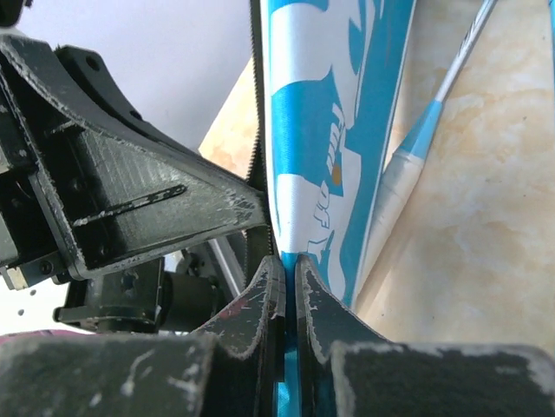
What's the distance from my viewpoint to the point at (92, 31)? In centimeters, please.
Estimated at 50.7 centimeters.
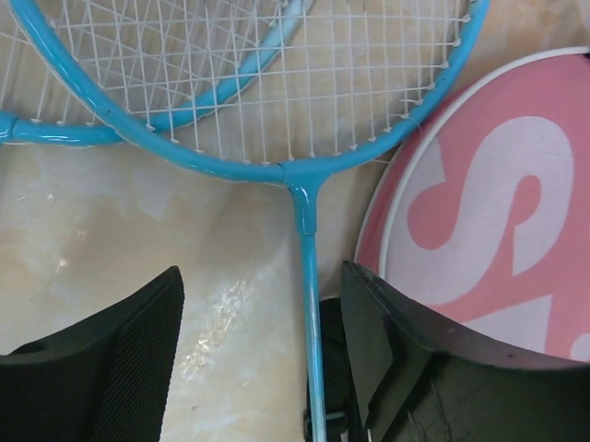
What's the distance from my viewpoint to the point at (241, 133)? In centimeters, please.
Estimated at 16.1 centimeters.
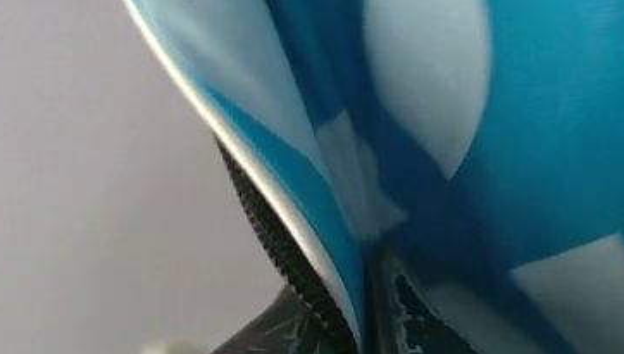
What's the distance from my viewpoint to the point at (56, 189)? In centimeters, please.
Estimated at 66.6 centimeters.
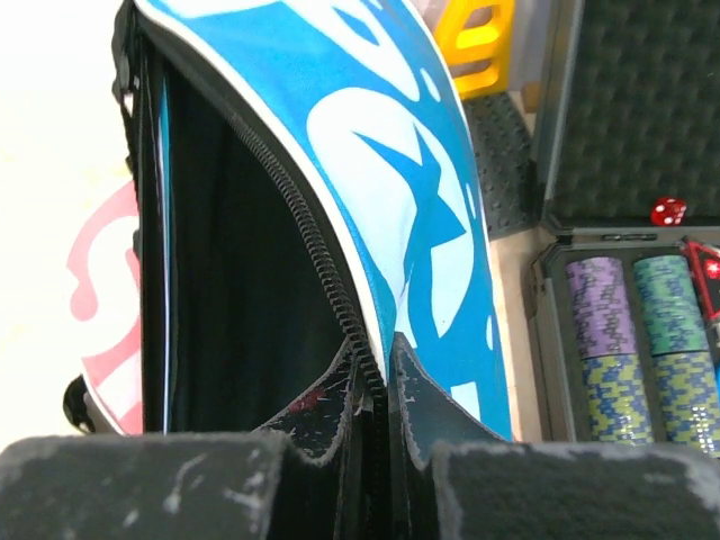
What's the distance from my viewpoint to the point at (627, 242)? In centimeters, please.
Estimated at 34.4 centimeters.
